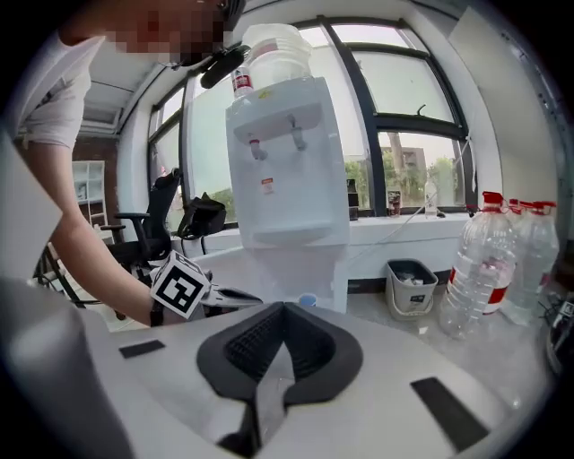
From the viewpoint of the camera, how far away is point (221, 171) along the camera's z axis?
1.09 meters

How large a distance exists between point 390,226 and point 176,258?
74.1 centimetres

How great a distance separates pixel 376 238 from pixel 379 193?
1.187 feet

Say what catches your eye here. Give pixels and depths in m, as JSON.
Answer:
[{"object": "dispenser", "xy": [288, 161], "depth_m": 0.323}]

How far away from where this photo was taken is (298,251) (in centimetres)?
38.7

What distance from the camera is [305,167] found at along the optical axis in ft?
1.03

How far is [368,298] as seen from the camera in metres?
0.58

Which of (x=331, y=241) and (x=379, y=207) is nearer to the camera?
(x=331, y=241)

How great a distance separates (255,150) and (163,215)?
1.11m

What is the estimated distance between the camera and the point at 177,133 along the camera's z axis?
1158 mm

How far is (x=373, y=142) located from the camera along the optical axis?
0.67 meters

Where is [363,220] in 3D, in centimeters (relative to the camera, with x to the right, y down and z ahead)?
(45.0, -8.1, 73.1)

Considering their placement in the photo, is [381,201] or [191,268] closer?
[191,268]

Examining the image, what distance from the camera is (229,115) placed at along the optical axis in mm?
301

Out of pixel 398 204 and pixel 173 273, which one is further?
pixel 398 204

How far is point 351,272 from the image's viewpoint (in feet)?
2.07

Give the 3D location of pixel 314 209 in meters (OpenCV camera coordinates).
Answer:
(0.068, -0.060, 0.326)

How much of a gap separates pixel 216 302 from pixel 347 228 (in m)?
0.30
